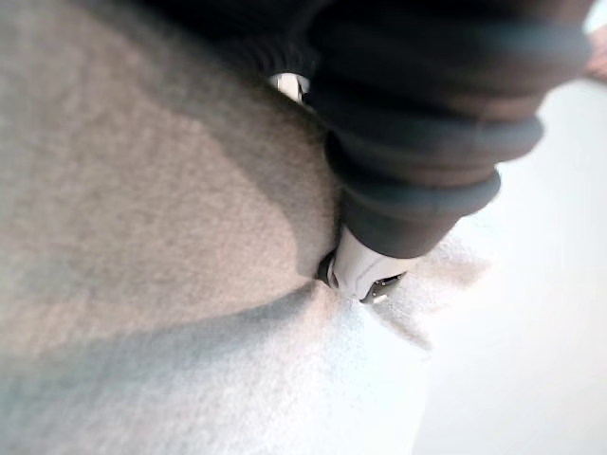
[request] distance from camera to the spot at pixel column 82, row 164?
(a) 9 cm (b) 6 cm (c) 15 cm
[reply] b
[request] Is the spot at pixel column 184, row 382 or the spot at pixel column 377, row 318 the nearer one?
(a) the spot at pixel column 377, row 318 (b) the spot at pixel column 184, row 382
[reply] b
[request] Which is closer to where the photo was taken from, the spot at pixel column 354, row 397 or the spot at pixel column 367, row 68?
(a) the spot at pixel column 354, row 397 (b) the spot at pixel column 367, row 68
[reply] b
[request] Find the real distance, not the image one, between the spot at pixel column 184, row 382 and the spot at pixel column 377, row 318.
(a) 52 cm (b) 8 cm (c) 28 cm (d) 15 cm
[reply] b
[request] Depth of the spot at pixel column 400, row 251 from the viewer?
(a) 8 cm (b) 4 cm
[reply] a
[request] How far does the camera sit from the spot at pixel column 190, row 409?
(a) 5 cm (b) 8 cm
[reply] b
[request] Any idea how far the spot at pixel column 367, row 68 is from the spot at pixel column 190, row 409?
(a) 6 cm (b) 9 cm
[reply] b
